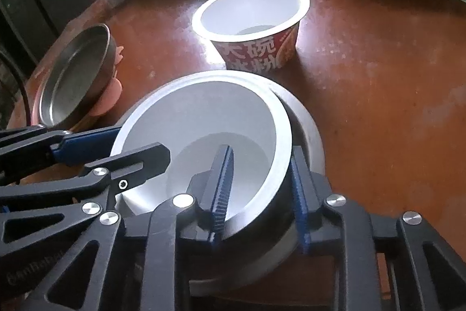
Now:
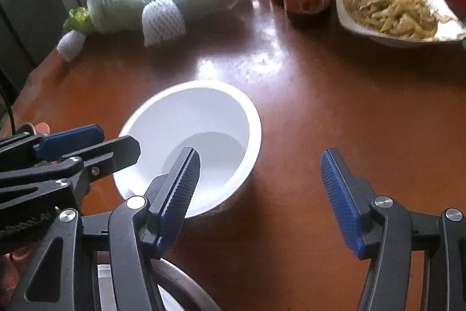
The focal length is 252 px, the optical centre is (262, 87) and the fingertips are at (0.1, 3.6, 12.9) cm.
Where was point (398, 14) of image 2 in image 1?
out of view
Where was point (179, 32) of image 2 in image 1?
out of view
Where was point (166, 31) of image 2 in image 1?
out of view
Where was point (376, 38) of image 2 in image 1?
out of view
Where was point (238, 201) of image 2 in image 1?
[286, 67]
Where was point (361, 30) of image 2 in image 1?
out of view
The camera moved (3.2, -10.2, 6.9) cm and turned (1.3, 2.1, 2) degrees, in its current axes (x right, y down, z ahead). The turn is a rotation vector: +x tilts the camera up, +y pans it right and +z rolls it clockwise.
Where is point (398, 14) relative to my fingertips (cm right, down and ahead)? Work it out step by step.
Same point in image 1: out of view, so can't triangulate
Depth by eye ≈ 27.1 cm
Right of the camera ≈ 17.0 cm
Down from the camera ≈ -9.1 cm
From the fingertips = (right, down, depth) − fingertips = (17.0, -9.1, 27.1) − (0.1, 3.6, 12.9) = (16.9, -12.7, 14.2) cm
Would the fingertips close on that exact spot? no
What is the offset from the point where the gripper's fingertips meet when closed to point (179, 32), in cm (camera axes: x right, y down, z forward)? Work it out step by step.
Same point in image 1: out of view, so can't triangulate
Depth by eye ≈ 31.0 cm
Right of the camera ≈ -10.9 cm
Down from the camera ≈ -7.2 cm
From the fingertips = (right, down, depth) − fingertips = (-10.9, -7.2, 31.0) − (0.1, 3.6, 12.9) = (-11.0, -10.8, 18.1) cm
Would the fingertips close on that exact spot? no
